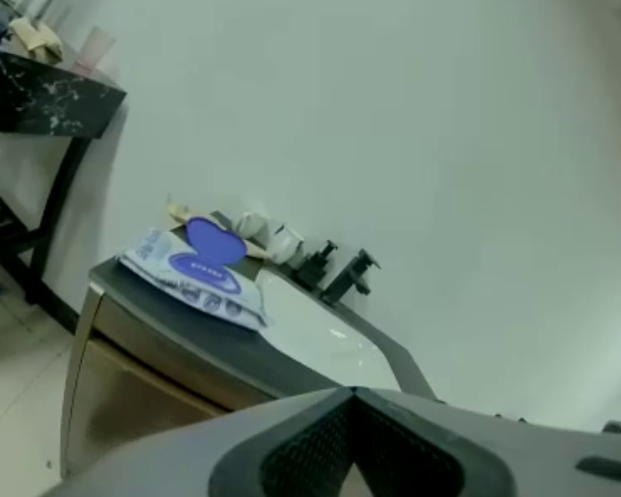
how about the spot at pixel (418,292), is it farther than 51 inches from the camera
no

how about the spot at pixel (271,371), is it farther than 20 inches from the camera
no

how about the spot at pixel (499,109), is it farther than 18 inches from the camera
yes

how about the spot at pixel (445,323), is it farther than 50 inches from the camera
no

how about the spot at pixel (172,128), is it farther than 60 inches from the camera
no

how about the spot at pixel (126,282), is it farther than 5.2 inches from the camera
yes

How far does the spot at pixel (291,39) lie from the point of view of this shot?
Around 22.4 inches.

